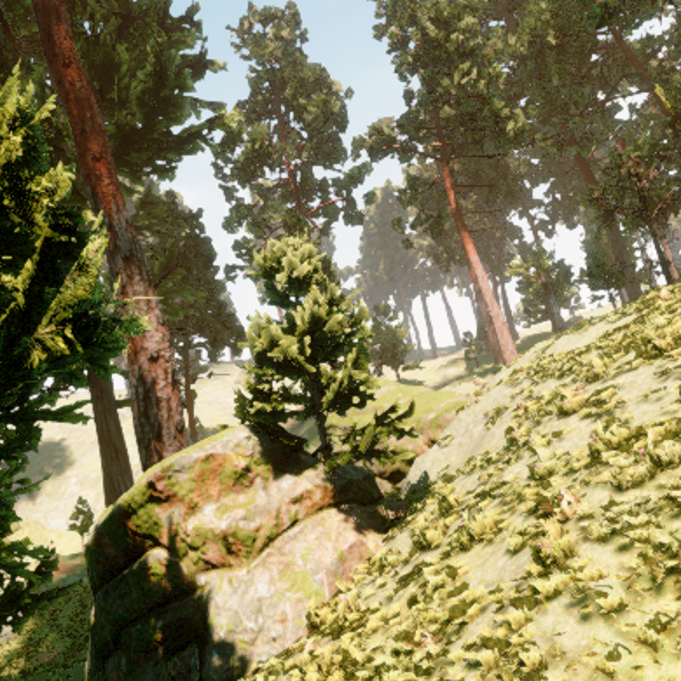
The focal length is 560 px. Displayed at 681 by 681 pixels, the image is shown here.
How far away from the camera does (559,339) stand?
63.3 feet

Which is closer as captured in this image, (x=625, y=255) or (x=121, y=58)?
(x=121, y=58)

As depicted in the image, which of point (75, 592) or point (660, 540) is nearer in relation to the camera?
point (660, 540)

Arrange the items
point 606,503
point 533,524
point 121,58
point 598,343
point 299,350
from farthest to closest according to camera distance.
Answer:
point 121,58, point 598,343, point 299,350, point 533,524, point 606,503

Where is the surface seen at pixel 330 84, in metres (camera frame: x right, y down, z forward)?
(-0.94, -20.24, 43.10)

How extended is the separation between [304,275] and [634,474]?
8978mm

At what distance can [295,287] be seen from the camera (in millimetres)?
15426

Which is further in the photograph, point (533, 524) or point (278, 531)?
point (278, 531)

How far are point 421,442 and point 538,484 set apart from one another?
9.80 meters

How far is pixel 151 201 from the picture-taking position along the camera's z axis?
128 ft

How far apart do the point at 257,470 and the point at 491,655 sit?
8.49 meters

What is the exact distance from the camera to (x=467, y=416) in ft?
62.0

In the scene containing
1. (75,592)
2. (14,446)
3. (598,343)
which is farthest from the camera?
(75,592)

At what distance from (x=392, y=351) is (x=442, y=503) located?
1519 inches

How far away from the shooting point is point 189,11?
108 feet

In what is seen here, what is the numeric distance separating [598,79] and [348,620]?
50.2 metres

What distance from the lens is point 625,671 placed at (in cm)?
571

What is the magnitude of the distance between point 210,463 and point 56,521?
5477 cm

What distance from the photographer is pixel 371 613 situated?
949 centimetres

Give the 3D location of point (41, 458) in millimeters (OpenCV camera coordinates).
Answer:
(-40929, 15870, 73237)

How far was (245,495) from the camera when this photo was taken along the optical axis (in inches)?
543

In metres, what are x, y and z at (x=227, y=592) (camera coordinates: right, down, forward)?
(-2.55, 5.53, 12.44)

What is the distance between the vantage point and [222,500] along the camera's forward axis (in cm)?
1362
